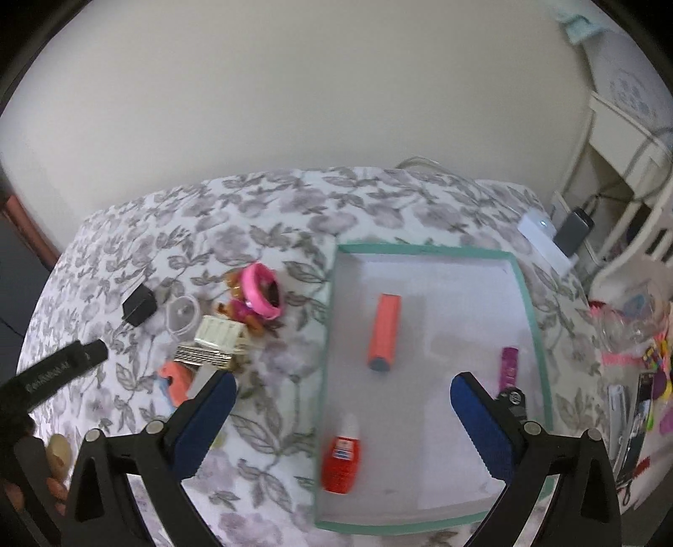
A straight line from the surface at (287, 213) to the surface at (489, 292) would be 30.6 centimetres long.
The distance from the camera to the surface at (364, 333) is 26.5 centimetres.
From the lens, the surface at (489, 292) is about 28.1 centimetres away.
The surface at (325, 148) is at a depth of 43.4 centimetres.
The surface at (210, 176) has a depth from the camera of 48.4 centimetres.
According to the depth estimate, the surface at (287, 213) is 37.5 centimetres from the camera.
